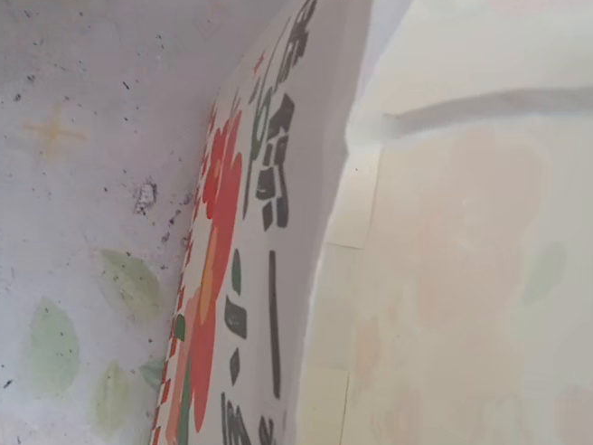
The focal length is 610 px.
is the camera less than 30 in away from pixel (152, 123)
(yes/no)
yes
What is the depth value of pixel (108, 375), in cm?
roughly 33.2 cm
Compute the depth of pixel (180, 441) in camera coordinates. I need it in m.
roughly 0.184 m
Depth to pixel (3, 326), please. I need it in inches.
roughly 12.5 in
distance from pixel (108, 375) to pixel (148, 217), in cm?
roughly 8.4 cm
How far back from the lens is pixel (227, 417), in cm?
roughly 11.6 cm
